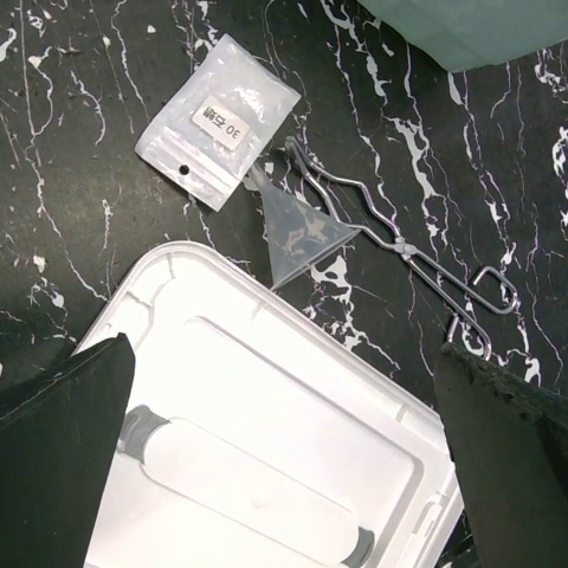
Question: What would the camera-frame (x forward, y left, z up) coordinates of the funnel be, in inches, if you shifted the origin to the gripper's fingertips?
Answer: [7.2, -0.6, 2.0]

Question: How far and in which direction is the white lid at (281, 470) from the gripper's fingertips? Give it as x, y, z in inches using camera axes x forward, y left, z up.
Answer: [7.1, 0.1, -3.9]

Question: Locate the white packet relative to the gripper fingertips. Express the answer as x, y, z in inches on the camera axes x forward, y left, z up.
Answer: [5.8, 1.7, 4.2]

